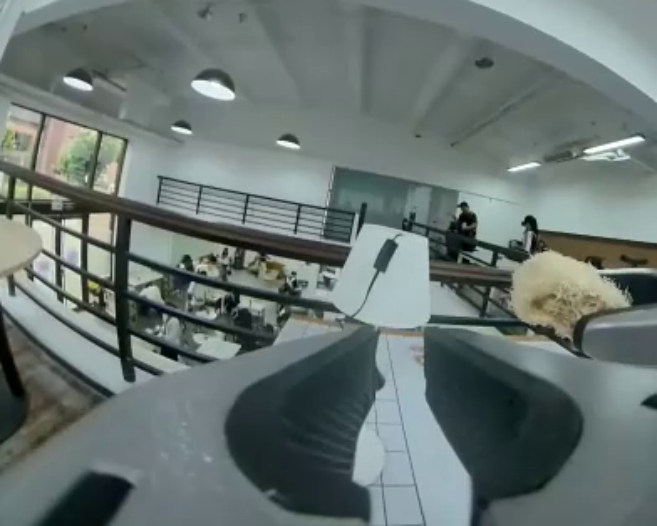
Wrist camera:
What's the distance from my viewpoint to the point at <495, 237>?
17.1 ft

Guess how far the point at <366, 213> is from the lens.
19.7 ft

Compute the depth of the point at <394, 71> in camera coordinates.
10.6 ft

Find which of the point at <617, 216> and the point at <274, 243> lies farther from the camera.
The point at <617, 216>

Give me the depth of the point at <377, 34>.
8.2 ft

